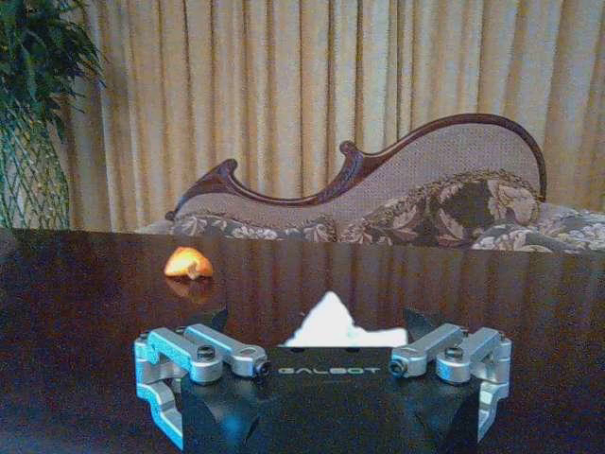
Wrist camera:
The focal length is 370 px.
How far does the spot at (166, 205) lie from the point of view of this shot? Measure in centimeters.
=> 249.1 centimeters
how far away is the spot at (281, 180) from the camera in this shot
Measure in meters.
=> 2.273 meters
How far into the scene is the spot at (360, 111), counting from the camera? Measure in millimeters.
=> 2075 millimeters
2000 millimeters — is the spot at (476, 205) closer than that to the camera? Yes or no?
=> Yes
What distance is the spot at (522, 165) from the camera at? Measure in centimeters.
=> 147.1 centimeters
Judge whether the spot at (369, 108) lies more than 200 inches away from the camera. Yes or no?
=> No
